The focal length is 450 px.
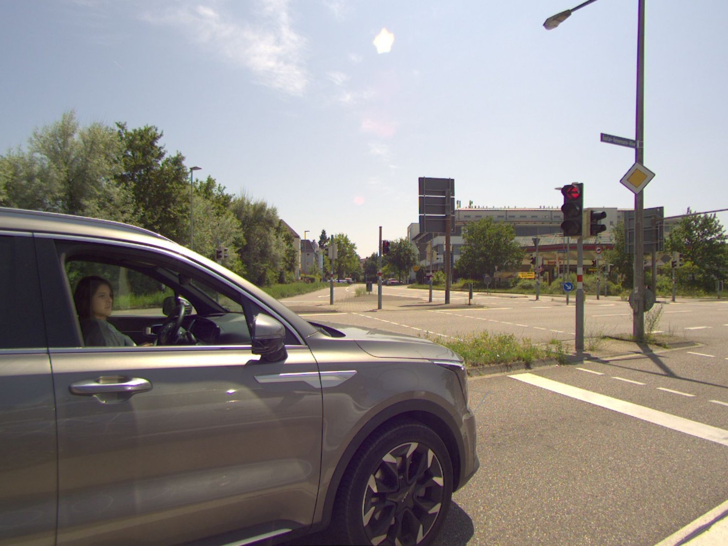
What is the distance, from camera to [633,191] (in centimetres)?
1357

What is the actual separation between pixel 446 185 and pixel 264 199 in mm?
23725

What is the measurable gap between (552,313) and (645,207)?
73.1ft

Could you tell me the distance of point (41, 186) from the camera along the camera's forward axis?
2021 cm

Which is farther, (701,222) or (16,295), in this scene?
(701,222)

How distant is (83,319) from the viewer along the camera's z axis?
2.55 metres

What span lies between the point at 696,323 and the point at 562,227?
820 cm

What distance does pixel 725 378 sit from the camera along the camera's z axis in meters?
7.21

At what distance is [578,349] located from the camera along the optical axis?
31.0 ft

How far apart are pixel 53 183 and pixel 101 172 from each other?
2.24 m

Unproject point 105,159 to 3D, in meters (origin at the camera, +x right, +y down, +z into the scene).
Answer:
(-12.63, -5.30, 21.23)

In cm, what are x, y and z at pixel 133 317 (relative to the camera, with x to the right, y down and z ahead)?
(-165, 31, 312)

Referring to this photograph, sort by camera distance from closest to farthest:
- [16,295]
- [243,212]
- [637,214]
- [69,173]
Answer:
[16,295], [69,173], [637,214], [243,212]

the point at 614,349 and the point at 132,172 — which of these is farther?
the point at 132,172

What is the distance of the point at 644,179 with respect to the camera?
1139 centimetres

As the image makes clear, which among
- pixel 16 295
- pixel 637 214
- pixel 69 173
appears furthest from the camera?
pixel 637 214

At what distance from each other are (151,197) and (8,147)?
707 cm

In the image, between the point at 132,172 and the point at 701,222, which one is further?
the point at 701,222

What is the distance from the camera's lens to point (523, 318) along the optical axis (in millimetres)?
15578

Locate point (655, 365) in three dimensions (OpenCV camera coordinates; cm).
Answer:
(509, 156, 815)

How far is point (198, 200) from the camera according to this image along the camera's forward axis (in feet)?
105

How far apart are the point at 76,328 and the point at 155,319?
2.36 ft

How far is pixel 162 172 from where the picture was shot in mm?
25460
